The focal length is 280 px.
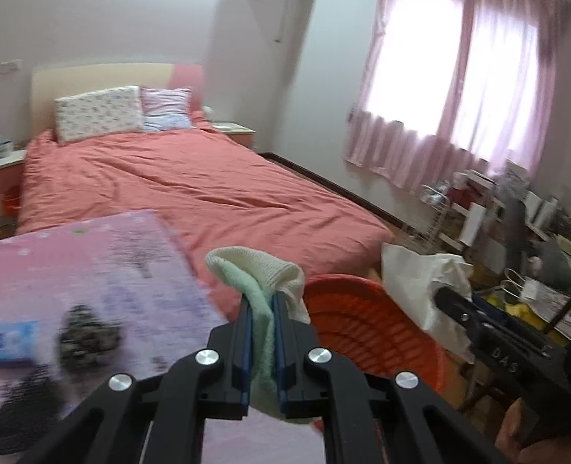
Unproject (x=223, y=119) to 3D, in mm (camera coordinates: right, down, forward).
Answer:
(-600, -1117, 2576)

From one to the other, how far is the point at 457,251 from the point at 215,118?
2388mm

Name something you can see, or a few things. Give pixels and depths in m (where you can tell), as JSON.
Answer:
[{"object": "black-and-white crumpled ball", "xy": [88, 339], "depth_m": 0.190}, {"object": "small blue packet", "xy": [10, 343]}]

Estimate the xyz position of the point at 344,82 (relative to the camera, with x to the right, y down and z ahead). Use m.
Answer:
(0.603, -1.454, 2.426)

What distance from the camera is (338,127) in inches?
103.09

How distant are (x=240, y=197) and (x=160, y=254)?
819 mm

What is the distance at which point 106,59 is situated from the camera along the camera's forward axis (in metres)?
1.49

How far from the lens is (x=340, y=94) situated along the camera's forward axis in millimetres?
2498

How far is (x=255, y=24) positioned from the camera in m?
2.20

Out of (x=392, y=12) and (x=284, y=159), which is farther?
(x=284, y=159)

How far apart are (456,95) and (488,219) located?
992mm

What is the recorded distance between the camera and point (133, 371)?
22.2cm

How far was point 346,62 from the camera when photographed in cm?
234.4

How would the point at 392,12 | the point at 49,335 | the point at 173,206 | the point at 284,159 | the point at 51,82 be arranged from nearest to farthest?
the point at 49,335, the point at 173,206, the point at 51,82, the point at 392,12, the point at 284,159

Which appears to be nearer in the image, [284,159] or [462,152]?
[462,152]

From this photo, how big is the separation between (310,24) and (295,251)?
9.192 feet

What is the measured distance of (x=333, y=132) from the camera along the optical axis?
267.1 centimetres

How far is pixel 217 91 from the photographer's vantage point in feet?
7.75
